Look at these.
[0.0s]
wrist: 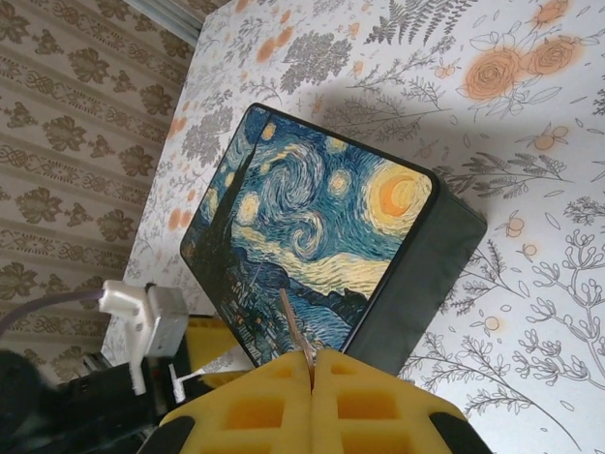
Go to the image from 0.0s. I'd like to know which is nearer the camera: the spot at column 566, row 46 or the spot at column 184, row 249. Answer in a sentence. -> It's the spot at column 566, row 46.
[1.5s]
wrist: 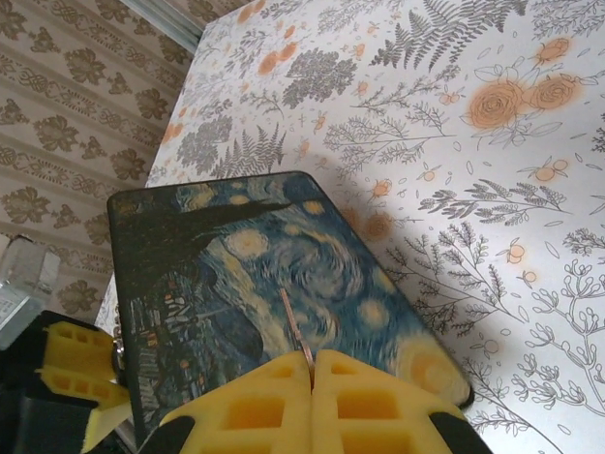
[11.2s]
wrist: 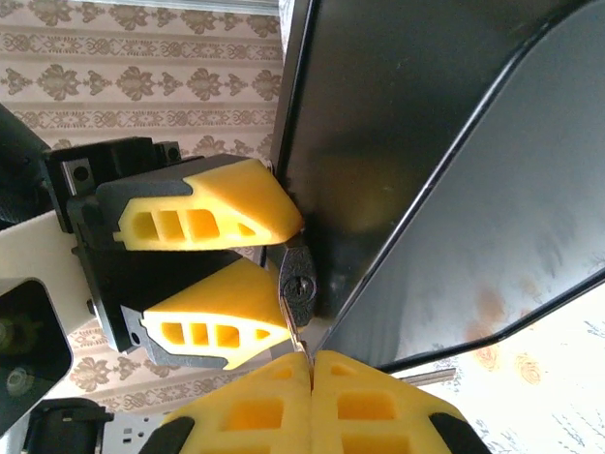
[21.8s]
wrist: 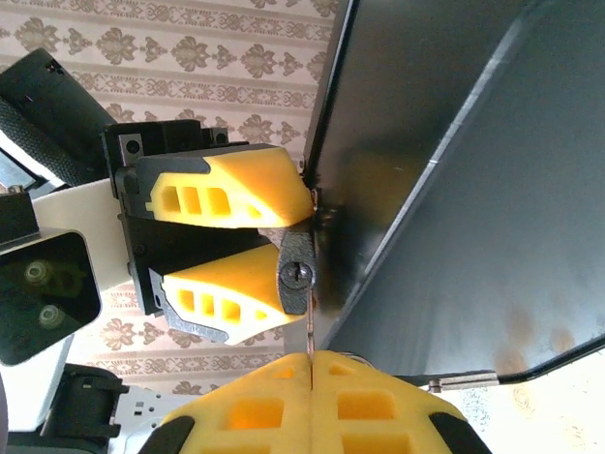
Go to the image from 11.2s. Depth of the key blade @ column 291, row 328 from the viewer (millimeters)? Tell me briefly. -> Approximately 125 mm.
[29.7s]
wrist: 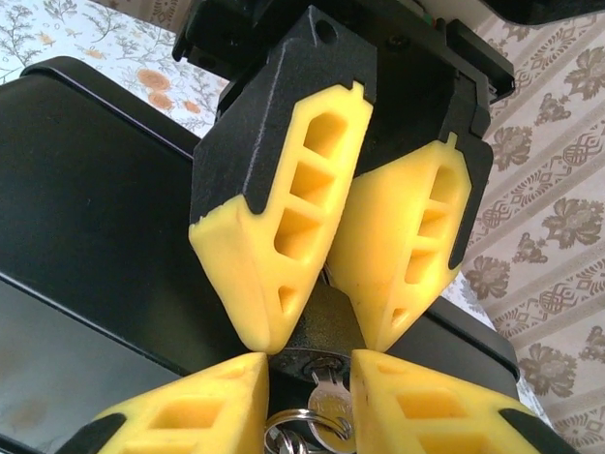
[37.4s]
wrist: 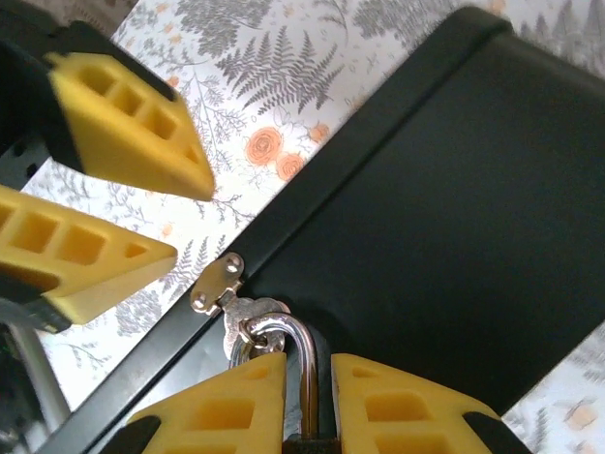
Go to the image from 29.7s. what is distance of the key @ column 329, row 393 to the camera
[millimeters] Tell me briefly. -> 92 mm, roughly.
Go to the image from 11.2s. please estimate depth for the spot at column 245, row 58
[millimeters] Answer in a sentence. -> That's 821 mm.
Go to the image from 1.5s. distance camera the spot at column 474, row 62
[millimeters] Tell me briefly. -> Roughly 338 mm from the viewpoint.
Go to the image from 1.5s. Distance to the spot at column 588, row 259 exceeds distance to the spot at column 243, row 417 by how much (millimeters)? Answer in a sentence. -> It's 166 mm farther away.
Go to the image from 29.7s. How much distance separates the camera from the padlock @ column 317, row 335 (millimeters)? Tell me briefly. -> Maybe 94 mm.
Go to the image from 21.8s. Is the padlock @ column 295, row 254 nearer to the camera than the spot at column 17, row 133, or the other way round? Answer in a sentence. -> Pretty sure it's the padlock @ column 295, row 254.
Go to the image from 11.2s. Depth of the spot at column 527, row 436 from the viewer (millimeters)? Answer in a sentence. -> Its depth is about 270 mm.
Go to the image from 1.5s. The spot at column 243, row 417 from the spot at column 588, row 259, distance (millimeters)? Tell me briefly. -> Somewhere around 256 mm.
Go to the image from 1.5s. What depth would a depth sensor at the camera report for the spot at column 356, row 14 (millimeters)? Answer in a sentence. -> The camera is 470 mm from the spot at column 356, row 14.
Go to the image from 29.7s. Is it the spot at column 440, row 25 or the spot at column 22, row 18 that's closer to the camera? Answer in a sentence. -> The closer one is the spot at column 440, row 25.
